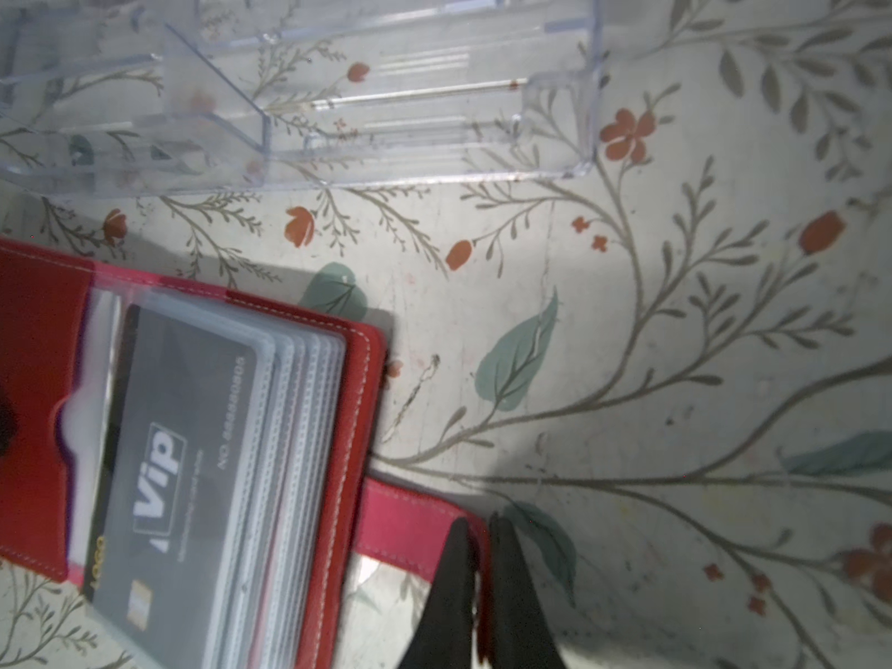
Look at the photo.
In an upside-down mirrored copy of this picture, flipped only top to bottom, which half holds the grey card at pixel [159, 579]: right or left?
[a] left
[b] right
a
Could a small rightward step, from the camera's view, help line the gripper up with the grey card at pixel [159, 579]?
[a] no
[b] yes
a
